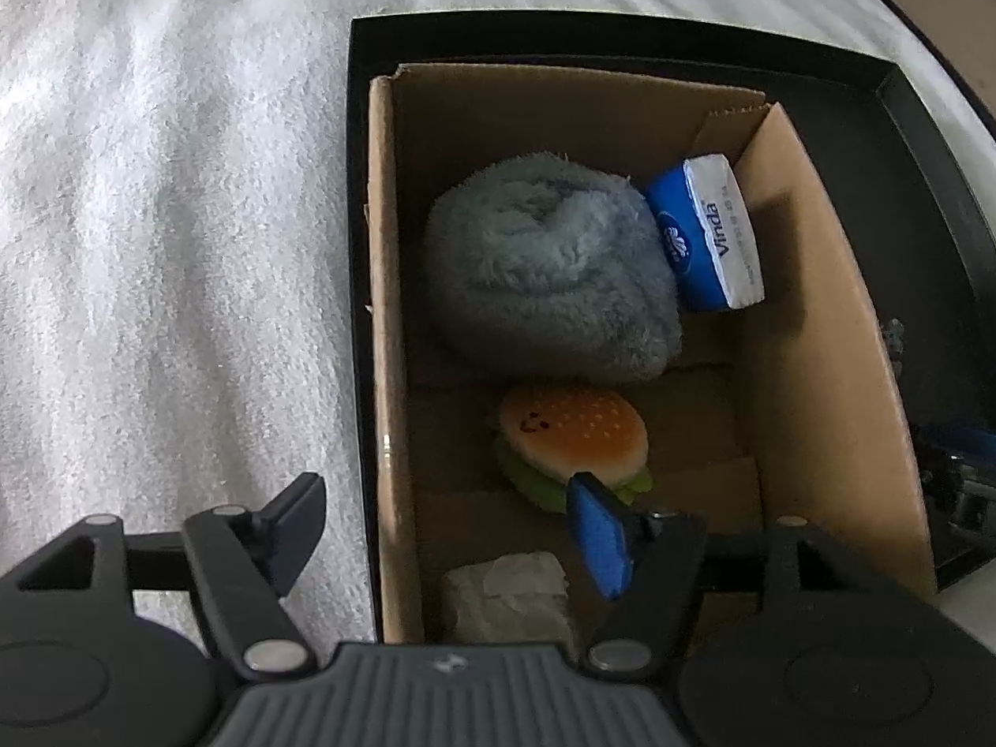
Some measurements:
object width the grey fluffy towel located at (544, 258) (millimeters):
79
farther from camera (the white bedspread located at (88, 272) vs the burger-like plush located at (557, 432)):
white bedspread
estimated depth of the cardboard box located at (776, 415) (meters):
0.202
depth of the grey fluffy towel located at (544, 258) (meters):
0.170
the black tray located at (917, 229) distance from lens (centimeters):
29.0
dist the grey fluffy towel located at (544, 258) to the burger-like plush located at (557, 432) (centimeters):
5.6
